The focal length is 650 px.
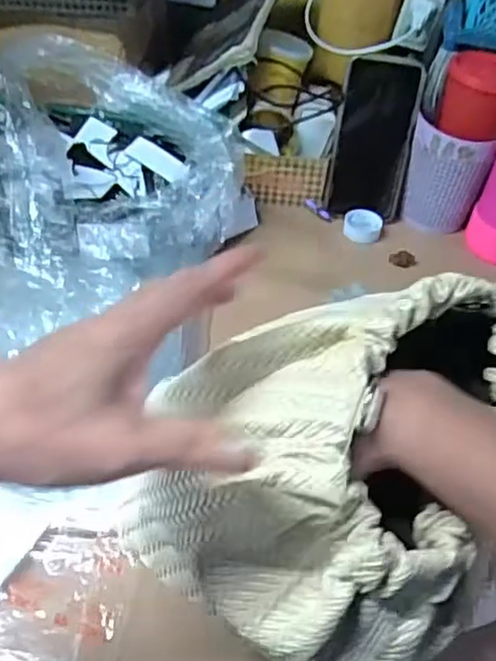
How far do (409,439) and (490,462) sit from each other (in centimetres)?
3.3

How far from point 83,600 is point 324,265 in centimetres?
46.2

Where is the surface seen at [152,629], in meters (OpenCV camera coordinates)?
(-0.064, 0.198, 0.419)

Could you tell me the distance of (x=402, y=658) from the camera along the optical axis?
0.306 metres

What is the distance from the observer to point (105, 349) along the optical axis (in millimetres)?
253

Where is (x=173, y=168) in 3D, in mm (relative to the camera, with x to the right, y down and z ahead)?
(-76, -166, 683)

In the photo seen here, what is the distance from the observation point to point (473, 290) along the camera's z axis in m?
0.306

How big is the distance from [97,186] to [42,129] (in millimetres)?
90

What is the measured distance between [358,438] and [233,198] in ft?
1.361

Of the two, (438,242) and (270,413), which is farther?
(438,242)

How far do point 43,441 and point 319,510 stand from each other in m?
0.121

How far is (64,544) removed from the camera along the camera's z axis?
17.45 inches

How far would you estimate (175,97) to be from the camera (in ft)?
2.160

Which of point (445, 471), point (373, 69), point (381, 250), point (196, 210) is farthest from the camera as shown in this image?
point (373, 69)

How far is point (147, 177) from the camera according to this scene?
679 mm

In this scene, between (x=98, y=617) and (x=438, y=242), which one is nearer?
(x=98, y=617)

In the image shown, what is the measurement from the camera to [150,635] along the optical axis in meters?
0.418

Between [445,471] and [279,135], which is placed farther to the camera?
[279,135]

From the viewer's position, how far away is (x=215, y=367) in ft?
1.208

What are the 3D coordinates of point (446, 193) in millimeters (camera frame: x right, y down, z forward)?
(217, -149, 718)

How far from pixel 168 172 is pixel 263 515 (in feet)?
1.533

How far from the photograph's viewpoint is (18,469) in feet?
0.761

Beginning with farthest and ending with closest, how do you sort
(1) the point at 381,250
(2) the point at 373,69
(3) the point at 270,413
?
(2) the point at 373,69 → (1) the point at 381,250 → (3) the point at 270,413
